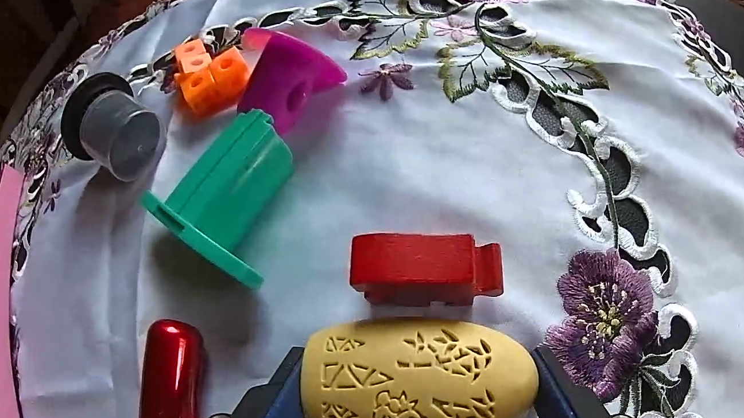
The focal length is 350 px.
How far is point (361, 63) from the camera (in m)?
0.166
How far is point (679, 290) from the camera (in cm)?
12.0
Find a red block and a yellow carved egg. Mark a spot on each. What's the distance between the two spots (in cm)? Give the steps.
Red block: pixel (422, 276), depth ≈ 9.8 cm
Yellow carved egg: pixel (419, 387), depth ≈ 9.3 cm
Offset in the image plane ≈ 3.1 cm
Depth offset = 9.8 − 9.3 = 0.5 cm
Straight-line distance = √(offset in the image plane² + depth offset²) = √(3.1² + 0.5²) = 3.1 cm
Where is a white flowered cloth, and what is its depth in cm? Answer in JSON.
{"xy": [422, 178], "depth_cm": 14.3}
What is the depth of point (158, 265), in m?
0.131
